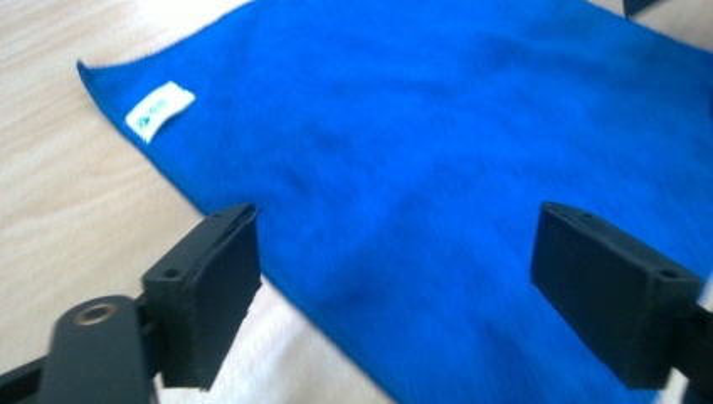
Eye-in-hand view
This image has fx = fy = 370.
In camera coordinates, point (517,349) has a depth of 0.146 m.
Between point (258,334) and point (369,159), the distance is 0.097 m.
Along the camera's viewing axis, point (693,51) is 0.241 m out.
From the look of it, point (163,51) is 0.220 m from the camera.
Point (169,197) lies at roughly 0.173 m from the camera.
The image puts point (258,334) at a depth of 0.146 m.
Point (369,159) has a depth from the camera of 0.187 m.
